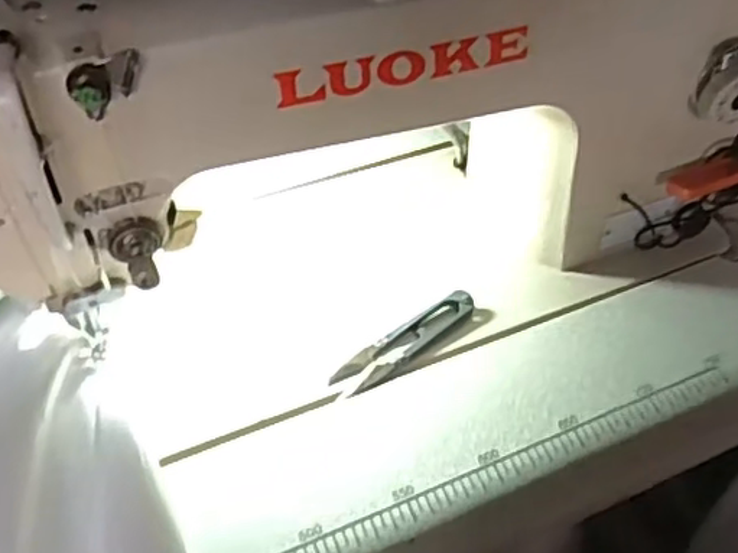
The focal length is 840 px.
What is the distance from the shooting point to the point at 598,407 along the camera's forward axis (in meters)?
0.480

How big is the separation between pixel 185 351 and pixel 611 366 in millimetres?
257

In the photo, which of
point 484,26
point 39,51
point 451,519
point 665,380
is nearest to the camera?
point 39,51

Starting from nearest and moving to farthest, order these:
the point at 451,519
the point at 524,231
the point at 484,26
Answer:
1. the point at 484,26
2. the point at 451,519
3. the point at 524,231

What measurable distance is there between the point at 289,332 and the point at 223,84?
20.9 centimetres

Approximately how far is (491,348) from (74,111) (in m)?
0.274

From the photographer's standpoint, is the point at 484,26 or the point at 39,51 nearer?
the point at 39,51

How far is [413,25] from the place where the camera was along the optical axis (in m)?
0.385

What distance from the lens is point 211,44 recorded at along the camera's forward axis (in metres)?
0.362

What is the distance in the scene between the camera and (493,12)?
0.397m

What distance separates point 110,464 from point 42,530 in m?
0.043

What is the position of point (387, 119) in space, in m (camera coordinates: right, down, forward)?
(0.009, -0.077, 0.408)

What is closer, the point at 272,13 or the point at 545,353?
the point at 272,13

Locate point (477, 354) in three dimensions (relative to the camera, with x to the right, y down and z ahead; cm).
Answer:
(6.6, 4.7, 51.0)

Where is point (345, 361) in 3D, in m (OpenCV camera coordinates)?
(-0.013, 0.051, 0.518)

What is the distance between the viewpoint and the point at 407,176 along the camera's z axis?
0.632m

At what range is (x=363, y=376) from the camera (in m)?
0.500

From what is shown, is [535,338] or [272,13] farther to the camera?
[535,338]

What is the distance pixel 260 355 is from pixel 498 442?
0.156 meters

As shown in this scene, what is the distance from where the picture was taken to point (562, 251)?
542 mm

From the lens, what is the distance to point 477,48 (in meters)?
0.400

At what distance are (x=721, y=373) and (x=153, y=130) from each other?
0.348 m

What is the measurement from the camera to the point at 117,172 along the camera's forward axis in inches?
15.15
